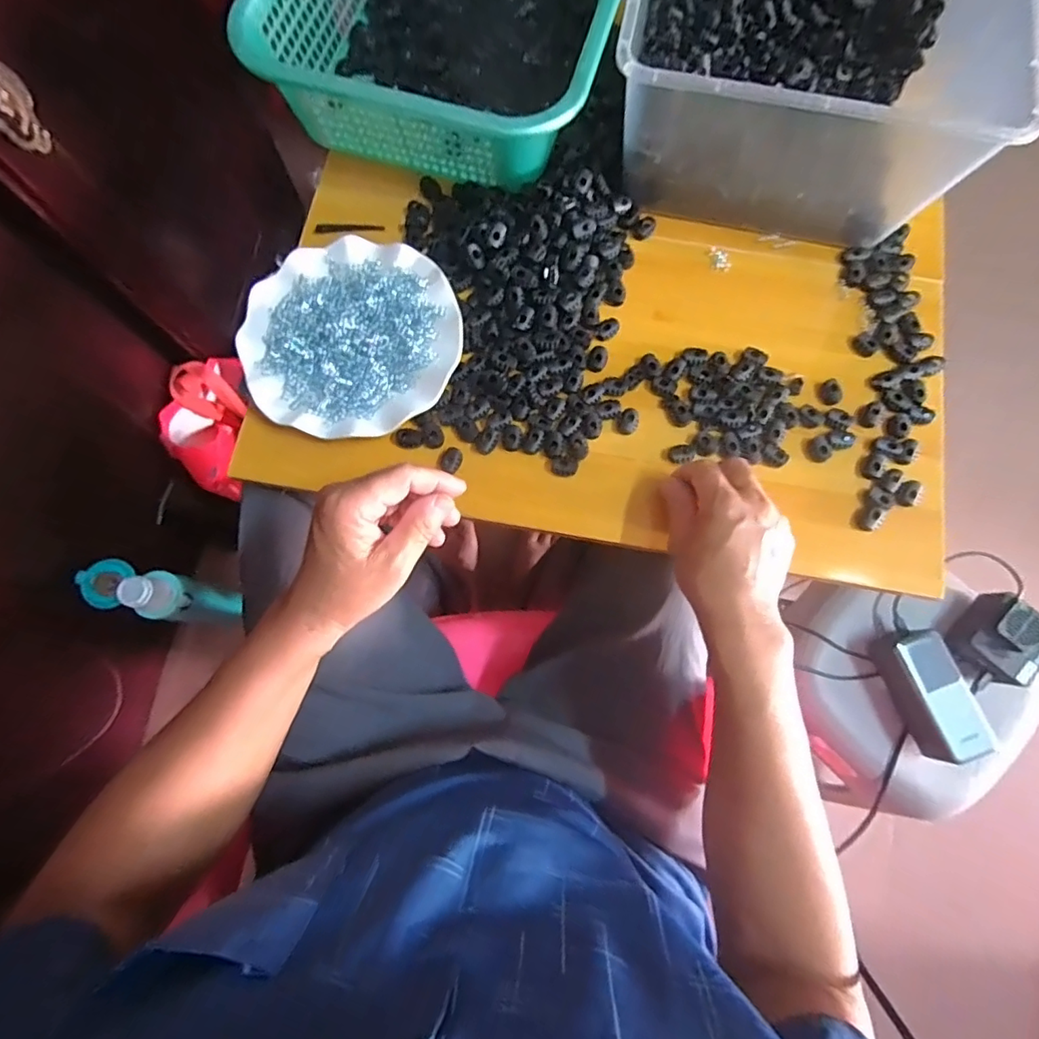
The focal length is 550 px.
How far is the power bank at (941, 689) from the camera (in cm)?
58.8
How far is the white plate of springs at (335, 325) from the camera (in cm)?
47.5
